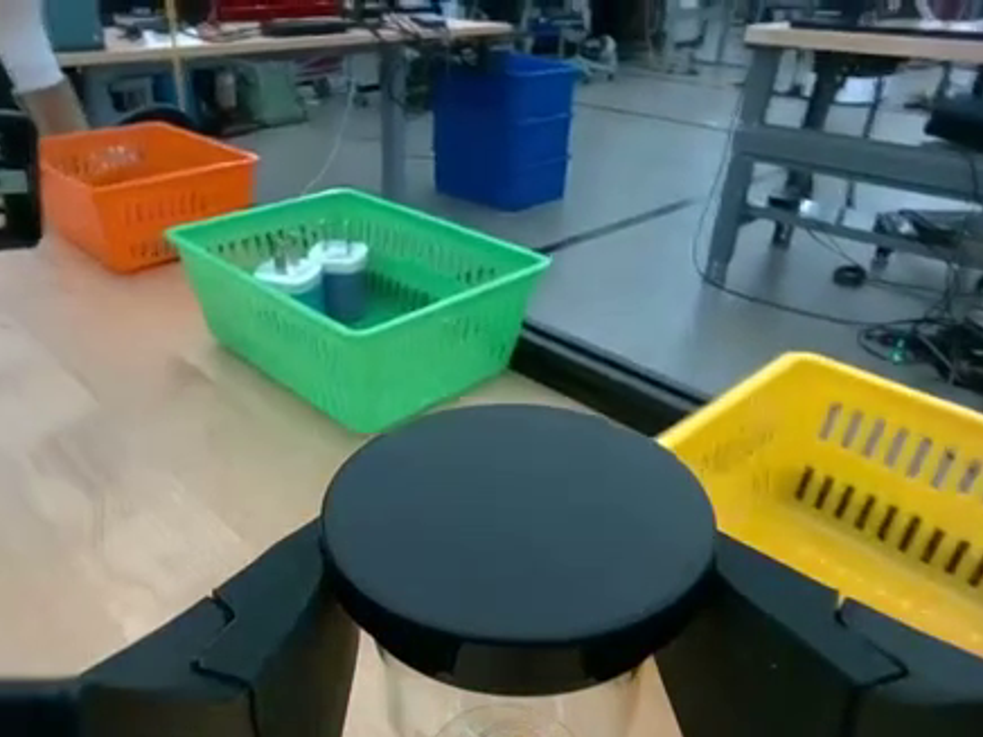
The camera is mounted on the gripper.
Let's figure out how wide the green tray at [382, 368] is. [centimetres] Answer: Roughly 16.7 centimeters.
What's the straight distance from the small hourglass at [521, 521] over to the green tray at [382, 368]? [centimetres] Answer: Roughly 20.8 centimeters.
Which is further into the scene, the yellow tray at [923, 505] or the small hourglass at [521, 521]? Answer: The yellow tray.
